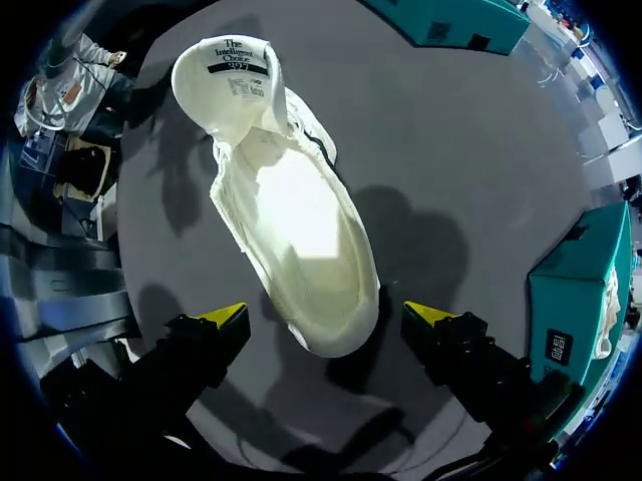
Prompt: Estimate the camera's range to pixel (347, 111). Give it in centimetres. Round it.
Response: Roughly 23 centimetres.

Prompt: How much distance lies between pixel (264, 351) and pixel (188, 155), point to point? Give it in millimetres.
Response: About 280 millimetres.

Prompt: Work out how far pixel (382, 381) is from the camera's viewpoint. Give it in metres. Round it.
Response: Looks like 0.20 metres.

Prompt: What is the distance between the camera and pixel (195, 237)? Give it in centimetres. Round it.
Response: Roughly 23 centimetres.

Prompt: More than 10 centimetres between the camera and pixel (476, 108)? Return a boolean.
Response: true

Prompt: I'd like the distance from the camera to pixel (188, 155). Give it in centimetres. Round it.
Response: 24 centimetres, roughly.

